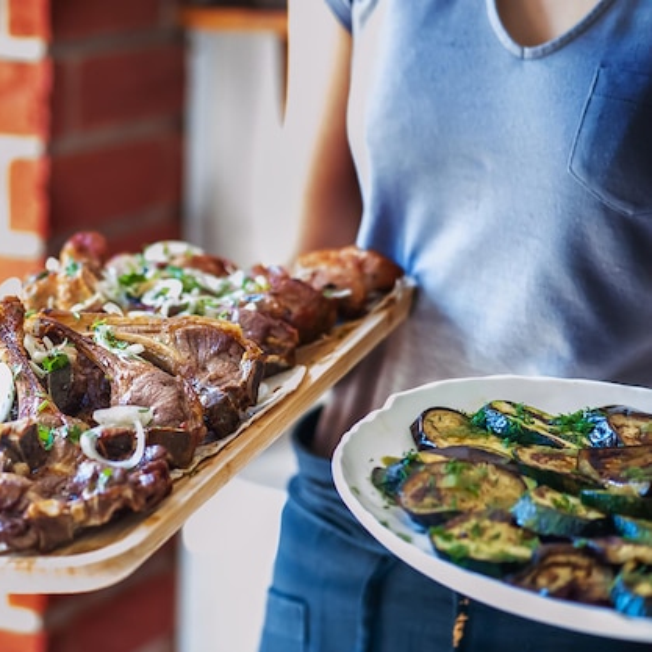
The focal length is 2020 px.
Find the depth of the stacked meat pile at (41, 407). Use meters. 1.120 meters from the camera.
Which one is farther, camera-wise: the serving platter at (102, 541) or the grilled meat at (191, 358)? The grilled meat is deeper.
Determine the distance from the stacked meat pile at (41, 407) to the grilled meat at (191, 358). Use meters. My estimate is 0.144 meters.
